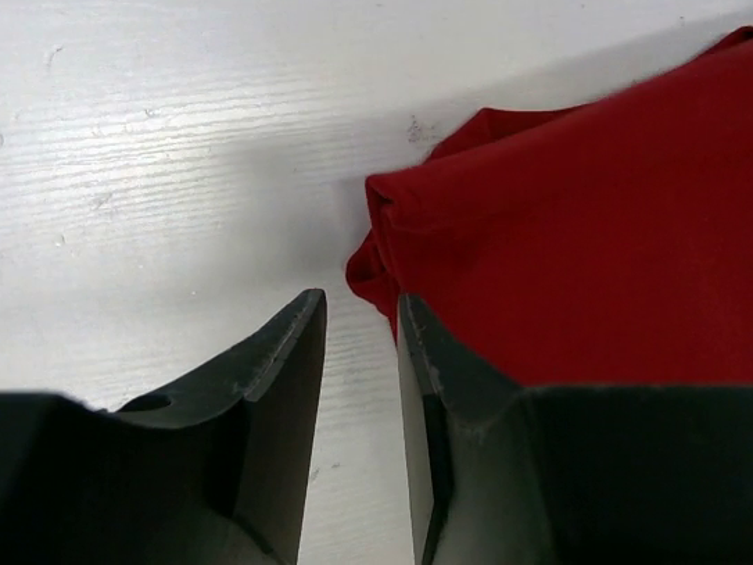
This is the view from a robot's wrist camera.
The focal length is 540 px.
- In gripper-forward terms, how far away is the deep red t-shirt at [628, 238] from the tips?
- 7.3 cm forward.
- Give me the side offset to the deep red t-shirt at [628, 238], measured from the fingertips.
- Probably 11.6 cm to the right.
